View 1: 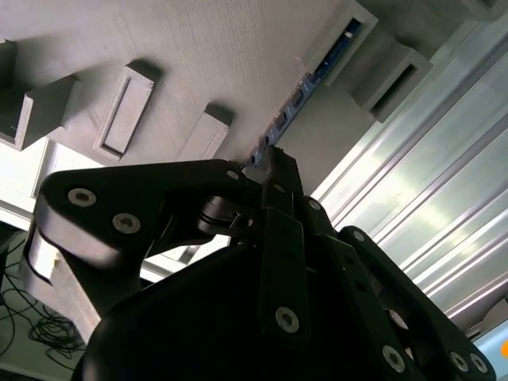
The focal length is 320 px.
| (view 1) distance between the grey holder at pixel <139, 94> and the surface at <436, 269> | 26.0 cm |
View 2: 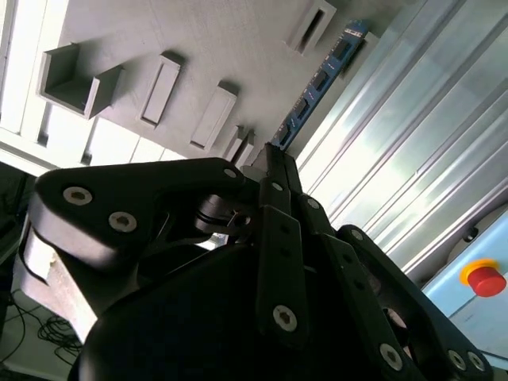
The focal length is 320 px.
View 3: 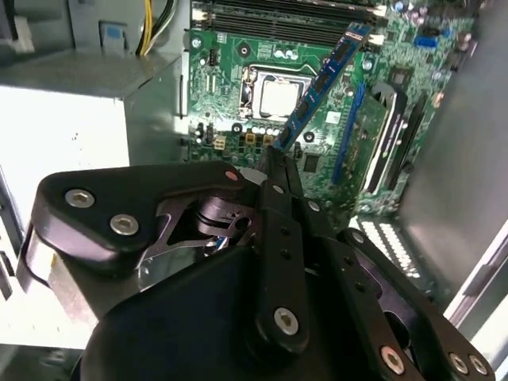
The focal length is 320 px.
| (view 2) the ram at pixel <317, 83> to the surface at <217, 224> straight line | 9.6 cm |
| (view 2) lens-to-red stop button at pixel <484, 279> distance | 29.0 cm |
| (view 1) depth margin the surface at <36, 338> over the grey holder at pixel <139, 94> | 138.0 cm |
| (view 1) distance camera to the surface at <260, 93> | 17.9 cm |
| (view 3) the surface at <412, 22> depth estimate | 26.7 cm |
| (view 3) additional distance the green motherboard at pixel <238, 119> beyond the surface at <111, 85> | 12.9 cm |
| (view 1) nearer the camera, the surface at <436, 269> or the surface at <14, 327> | the surface at <436, 269> |
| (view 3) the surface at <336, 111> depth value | 31.0 cm |
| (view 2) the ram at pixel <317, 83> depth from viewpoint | 16.1 cm |
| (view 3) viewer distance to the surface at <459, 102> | 27.9 cm |
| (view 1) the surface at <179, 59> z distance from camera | 17.0 cm |
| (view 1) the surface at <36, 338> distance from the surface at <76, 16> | 190.4 cm |
